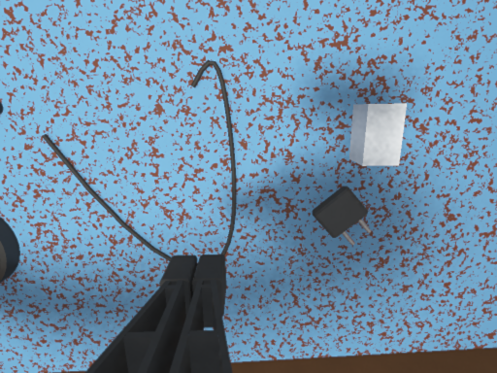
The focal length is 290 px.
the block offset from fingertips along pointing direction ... 119 mm
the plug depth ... 262 mm
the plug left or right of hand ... right
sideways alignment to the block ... 123 mm right
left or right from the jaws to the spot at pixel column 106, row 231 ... left
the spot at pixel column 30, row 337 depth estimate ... 319 mm
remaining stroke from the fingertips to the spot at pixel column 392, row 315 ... 153 mm
